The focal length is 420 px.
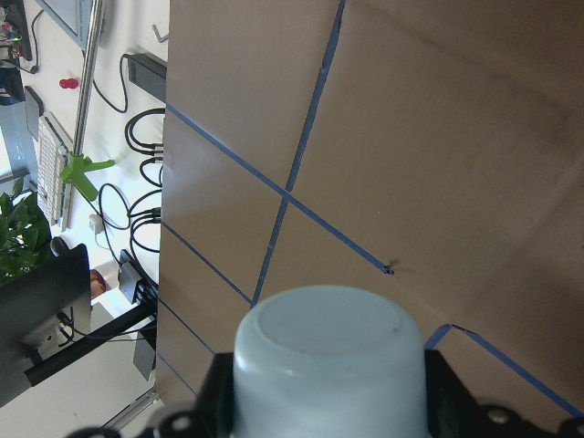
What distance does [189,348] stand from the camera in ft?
3.091

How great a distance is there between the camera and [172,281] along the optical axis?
33.48 inches

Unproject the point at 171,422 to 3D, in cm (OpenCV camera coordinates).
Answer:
(-3.1, 5.1, 10.6)

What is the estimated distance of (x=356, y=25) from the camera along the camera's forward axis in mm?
383

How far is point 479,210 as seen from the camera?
0.382 m

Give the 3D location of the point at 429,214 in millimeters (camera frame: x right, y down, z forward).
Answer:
(133, -4, 417)

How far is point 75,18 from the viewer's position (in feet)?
2.494

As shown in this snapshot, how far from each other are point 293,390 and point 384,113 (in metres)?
0.331

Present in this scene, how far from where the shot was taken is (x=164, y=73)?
0.678 meters

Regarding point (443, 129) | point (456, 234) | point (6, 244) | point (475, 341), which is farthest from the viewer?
point (6, 244)

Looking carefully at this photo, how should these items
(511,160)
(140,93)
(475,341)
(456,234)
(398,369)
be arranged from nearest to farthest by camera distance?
(398,369), (511,160), (456,234), (475,341), (140,93)

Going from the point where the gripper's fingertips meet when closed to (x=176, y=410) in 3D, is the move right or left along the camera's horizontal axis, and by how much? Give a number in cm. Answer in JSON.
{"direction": "left", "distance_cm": 4.4}

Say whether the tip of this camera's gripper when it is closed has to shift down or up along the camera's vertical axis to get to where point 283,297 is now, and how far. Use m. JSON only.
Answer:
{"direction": "up", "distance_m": 0.030}

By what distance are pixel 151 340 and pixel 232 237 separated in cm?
62.3

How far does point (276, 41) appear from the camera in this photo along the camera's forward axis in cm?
44.7

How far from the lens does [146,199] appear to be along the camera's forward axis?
862 millimetres

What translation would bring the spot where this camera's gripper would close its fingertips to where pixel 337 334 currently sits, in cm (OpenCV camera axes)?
(0.2, -2.2, -3.0)

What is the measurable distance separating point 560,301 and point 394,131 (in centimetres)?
21.0

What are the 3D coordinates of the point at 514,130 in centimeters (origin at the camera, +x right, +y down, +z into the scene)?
(17.5, -7.1, 33.7)

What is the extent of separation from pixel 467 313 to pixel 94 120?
85.5cm

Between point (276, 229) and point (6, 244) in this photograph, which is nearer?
point (276, 229)

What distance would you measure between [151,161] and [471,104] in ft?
1.885

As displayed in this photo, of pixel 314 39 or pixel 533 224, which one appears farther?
pixel 314 39

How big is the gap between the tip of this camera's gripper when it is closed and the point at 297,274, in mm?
429

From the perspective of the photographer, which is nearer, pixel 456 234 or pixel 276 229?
pixel 456 234

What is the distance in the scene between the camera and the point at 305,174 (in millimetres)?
500

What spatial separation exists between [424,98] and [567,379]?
295mm
